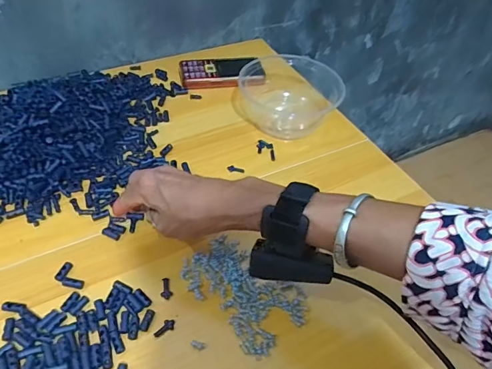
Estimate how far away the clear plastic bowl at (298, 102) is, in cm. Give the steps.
Endpoints: (239, 92), (345, 92)
True size ~ 14.5 cm
Apparent size = 345 - 239 = 106 px
Focal length ~ 410 px
Distance from the camera = focal length * true size / apparent size = 410 * 14.5 / 106 = 56.1 cm
